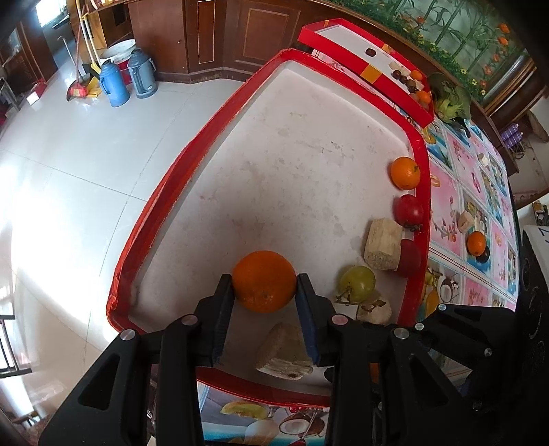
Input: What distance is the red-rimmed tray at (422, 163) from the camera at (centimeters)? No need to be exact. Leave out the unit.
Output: 19
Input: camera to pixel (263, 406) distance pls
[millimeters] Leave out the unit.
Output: 115
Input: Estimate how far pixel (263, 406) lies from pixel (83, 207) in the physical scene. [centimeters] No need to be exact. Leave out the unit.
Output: 122
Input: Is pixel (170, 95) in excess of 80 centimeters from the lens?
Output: Yes
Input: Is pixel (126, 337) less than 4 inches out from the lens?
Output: Yes
